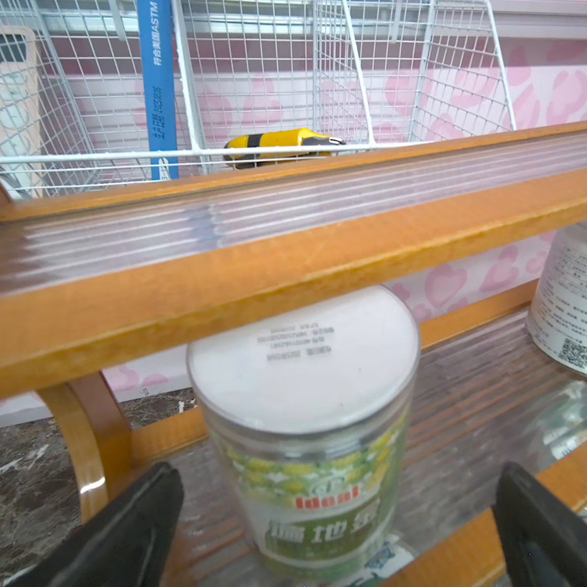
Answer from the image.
The lateral shift required before the jaws line up with the white-lidded jar at 301,382 is 10mm left.
From the hand camera's perspective, the white-lidded jar at 301,382 is offset from the gripper centerline by 20mm up.
The z-distance from the camera to the white-lidded jar at 301,382 is 100mm.
